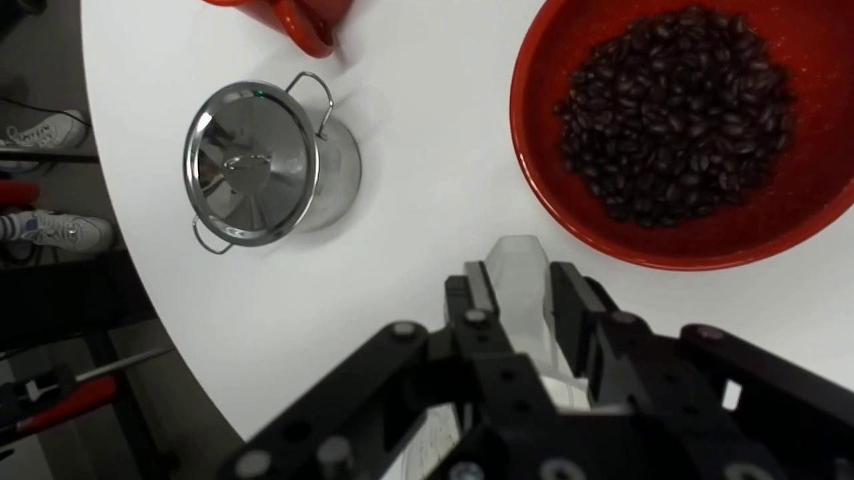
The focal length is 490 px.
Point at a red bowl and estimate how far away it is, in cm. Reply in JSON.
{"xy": [748, 232], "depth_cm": 23.2}
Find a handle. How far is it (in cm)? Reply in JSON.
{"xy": [303, 74], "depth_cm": 35.2}
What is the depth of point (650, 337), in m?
0.122
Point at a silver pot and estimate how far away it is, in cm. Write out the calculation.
Pixel: (271, 172)
Edge pixels: (185, 178), (354, 140)
Size in pixels = sqrt((354 - 185)^2 + (178 - 140)^2) = 173 px
Physical size: about 11.0 cm
Depth = focal length * physical size / size in pixels = 490 * 11.0 / 173 = 31.2 cm
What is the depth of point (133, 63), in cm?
40.3
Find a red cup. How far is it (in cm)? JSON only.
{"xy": [309, 21], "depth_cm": 29.9}
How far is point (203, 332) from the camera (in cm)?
40.1
